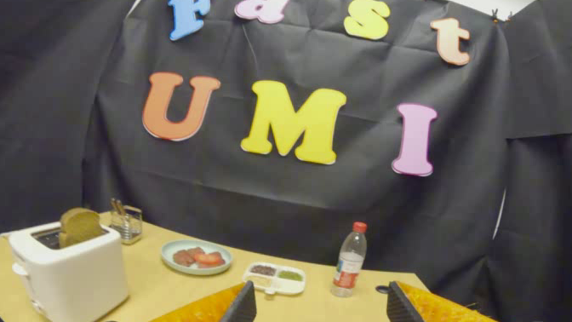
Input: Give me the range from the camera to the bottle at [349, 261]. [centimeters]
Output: 62.1
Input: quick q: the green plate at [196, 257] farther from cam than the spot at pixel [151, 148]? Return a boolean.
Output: false
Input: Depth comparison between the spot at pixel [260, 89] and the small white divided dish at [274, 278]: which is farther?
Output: spot at pixel [260, 89]
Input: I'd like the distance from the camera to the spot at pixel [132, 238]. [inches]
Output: 28.0
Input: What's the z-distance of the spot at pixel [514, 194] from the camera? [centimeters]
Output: 77.1
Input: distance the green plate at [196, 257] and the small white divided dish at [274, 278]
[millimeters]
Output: 226
